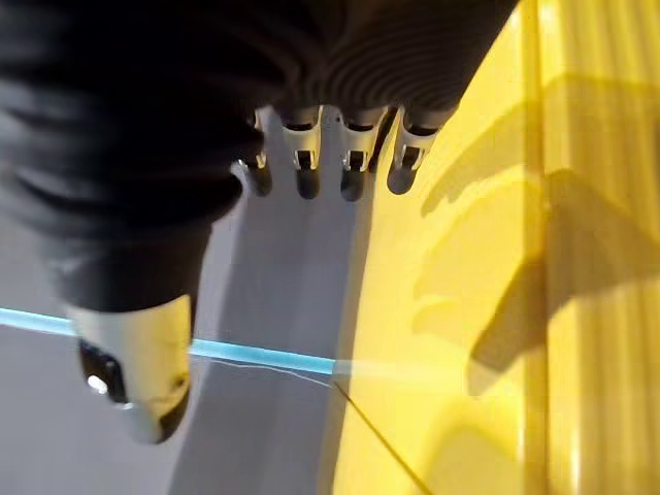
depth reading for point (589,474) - 11.3 centimetres
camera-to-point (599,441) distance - 11.5 centimetres
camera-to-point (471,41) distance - 7.8 centimetres
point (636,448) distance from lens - 11.4 centimetres
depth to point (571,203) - 13.9 centimetres
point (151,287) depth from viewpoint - 6.6 centimetres
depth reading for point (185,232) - 6.3 centimetres
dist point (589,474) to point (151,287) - 15.4 centimetres
